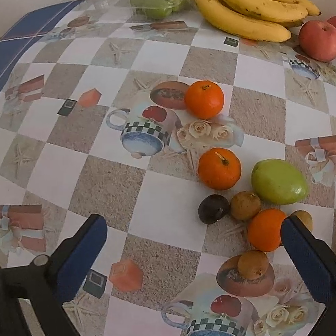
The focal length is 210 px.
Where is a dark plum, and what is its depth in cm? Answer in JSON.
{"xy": [212, 209], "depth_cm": 16.1}
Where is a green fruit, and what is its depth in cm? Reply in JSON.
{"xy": [279, 182], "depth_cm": 16.0}
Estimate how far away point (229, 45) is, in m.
0.27
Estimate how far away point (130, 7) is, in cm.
28.0
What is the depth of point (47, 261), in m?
0.06
